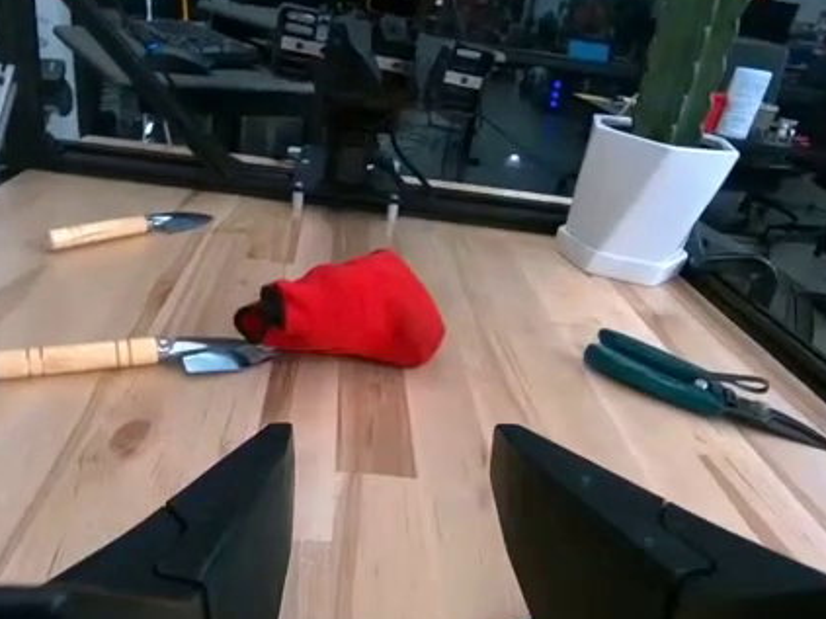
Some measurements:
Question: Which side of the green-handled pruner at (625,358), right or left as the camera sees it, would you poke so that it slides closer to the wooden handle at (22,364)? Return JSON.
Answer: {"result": "right"}

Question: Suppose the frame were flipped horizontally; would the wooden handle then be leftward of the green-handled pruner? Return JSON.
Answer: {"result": "no"}

